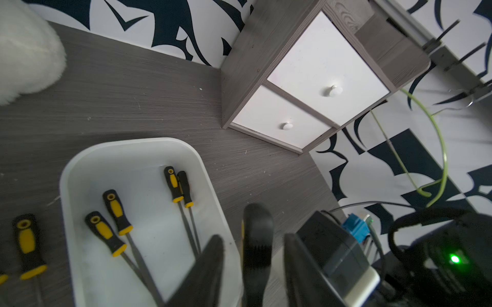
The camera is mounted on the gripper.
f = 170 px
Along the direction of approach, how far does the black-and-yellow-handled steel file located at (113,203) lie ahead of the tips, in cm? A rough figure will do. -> 11 centimeters
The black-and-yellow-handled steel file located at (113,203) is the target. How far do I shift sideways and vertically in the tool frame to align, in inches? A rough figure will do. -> left 7 inches, down 3 inches
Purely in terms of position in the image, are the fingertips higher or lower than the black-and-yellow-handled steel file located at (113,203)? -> lower
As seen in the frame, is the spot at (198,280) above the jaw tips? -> no
